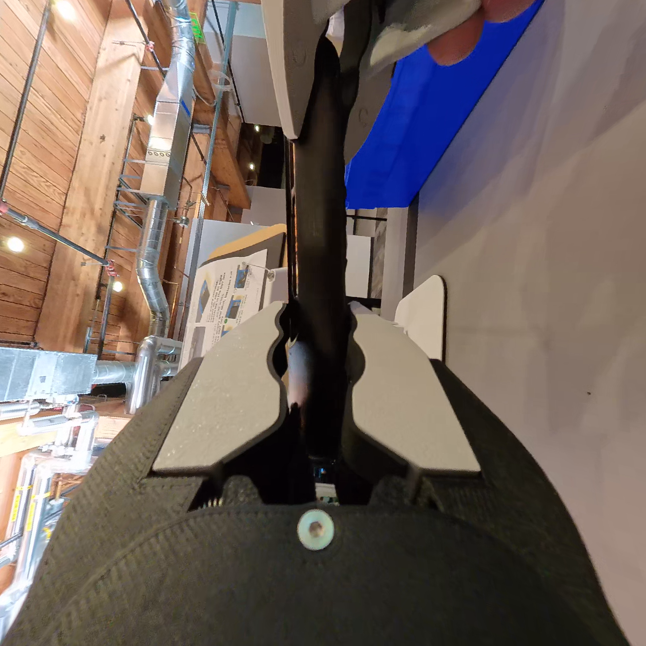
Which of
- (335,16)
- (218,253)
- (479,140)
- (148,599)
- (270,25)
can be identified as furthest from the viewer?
(218,253)

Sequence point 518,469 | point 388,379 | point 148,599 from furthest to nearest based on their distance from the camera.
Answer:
point 388,379 → point 518,469 → point 148,599

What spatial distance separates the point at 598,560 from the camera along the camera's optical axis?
12.3cm

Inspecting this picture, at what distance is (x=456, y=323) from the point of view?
264 mm

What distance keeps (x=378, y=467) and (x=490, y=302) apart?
192mm

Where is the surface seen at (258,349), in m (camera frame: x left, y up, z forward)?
(0.021, -0.009, 0.095)

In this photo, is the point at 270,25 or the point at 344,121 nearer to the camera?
the point at 270,25

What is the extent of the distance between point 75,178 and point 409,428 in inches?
159.12

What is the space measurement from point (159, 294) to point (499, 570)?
3848 mm

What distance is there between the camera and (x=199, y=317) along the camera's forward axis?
447mm

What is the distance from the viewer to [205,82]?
4404 millimetres

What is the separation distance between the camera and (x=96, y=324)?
3374mm

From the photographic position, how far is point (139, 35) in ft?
10.313

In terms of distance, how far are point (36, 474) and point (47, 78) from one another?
335.6 cm

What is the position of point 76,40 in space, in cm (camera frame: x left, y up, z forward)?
(237.6, 270.8, 282.3)

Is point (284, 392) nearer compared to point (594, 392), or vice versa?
point (284, 392)

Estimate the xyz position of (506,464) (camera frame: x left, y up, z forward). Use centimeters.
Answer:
(-3.9, -3.0, 6.3)

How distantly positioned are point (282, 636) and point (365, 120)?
0.581 ft

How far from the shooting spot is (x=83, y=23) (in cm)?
288.9

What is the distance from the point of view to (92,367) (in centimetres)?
229.6

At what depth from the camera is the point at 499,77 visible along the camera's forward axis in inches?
9.41

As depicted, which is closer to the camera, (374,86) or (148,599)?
(148,599)

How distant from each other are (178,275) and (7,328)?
7.543 feet
